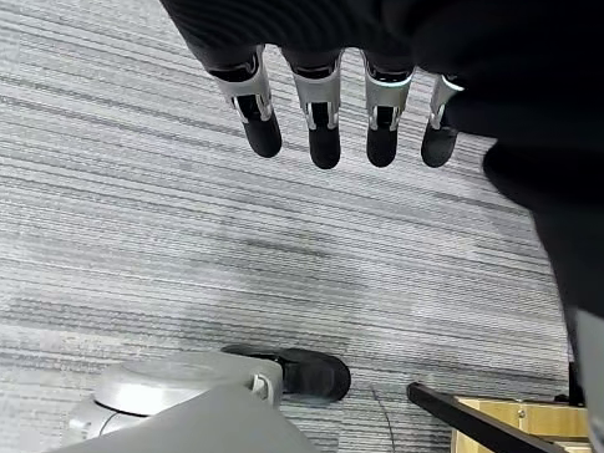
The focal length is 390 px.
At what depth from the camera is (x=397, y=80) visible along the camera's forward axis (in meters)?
0.150

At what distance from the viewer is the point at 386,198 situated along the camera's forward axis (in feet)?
2.001

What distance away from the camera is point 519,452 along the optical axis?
0.282m

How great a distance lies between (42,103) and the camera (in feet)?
1.905

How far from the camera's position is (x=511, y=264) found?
61.1cm

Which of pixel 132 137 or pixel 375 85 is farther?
pixel 132 137

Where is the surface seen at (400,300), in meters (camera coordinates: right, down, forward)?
(0.149, 0.113, 0.574)

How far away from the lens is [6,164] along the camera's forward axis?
0.560 metres

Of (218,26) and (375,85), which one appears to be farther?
(375,85)

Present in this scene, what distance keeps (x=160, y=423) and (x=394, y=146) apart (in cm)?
16.4

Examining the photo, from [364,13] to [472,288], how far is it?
0.598m

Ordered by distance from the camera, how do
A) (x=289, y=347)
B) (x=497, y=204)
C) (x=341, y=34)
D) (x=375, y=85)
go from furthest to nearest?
1. (x=497, y=204)
2. (x=289, y=347)
3. (x=375, y=85)
4. (x=341, y=34)

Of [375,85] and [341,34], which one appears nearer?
[341,34]

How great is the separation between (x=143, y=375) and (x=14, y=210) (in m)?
0.377

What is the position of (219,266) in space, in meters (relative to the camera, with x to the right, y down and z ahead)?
(-0.112, 0.057, 0.559)

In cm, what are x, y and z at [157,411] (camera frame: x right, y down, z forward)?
(-9.1, 11.8, 26.0)

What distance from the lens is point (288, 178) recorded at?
0.599m

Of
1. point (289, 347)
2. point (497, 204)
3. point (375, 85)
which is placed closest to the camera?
point (375, 85)

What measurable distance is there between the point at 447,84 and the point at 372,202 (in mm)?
518

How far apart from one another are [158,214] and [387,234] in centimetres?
33.2

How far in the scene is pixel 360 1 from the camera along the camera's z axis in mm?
67

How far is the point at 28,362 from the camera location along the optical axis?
0.515 meters

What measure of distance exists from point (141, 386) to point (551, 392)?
59.5 cm
